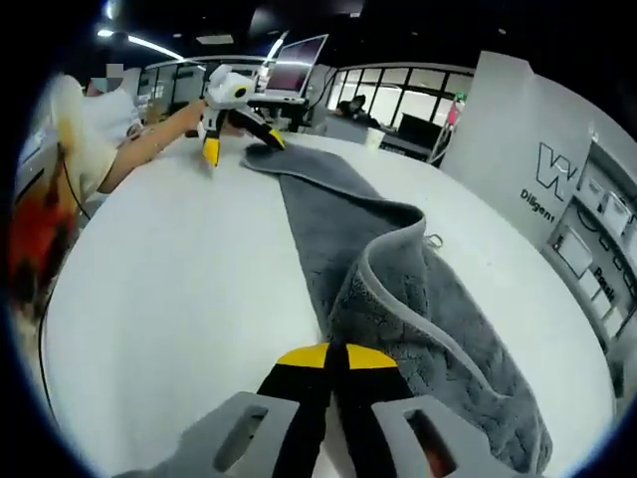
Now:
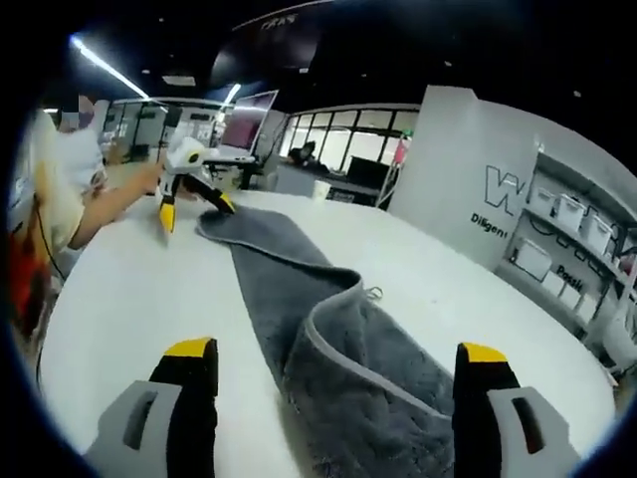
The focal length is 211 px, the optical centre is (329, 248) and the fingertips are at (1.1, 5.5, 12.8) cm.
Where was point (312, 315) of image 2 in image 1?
[367, 253]
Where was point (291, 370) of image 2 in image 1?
[342, 313]
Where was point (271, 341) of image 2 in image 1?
[321, 275]
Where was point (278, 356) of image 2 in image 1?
[326, 294]
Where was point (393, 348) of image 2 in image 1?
[454, 303]
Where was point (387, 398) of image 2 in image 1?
[447, 360]
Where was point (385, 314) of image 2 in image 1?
[446, 265]
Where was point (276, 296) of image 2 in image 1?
[327, 228]
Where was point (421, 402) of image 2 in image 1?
[480, 372]
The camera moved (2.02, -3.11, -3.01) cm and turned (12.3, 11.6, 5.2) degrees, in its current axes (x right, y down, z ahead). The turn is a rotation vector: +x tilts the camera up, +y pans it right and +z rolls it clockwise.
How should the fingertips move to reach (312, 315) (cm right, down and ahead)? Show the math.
Match in image 1: (367, 253)
Lens distortion: too large to triangulate
Estimated depth ≈ 19.3 cm
Right of the camera ≈ -1.7 cm
Down from the camera ≈ 6.4 cm
From the fingertips = (right, down, depth) - fingertips = (-1.7, 6.4, 19.3) - (1.1, 5.5, 12.8) = (-2.8, 0.9, 6.5) cm
If I closed now, would that point be between the fingertips? no
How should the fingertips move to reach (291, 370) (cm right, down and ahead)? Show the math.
Match in image 1: (342, 313)
Lens distortion: too large to triangulate
Estimated depth ≈ 15.8 cm
Right of the camera ≈ -3.3 cm
Down from the camera ≈ 10.6 cm
From the fingertips = (right, down, depth) - fingertips = (-3.3, 10.6, 15.8) - (1.1, 5.5, 12.8) = (-4.4, 5.1, 3.0) cm
If I closed now, would that point be between the fingertips? no
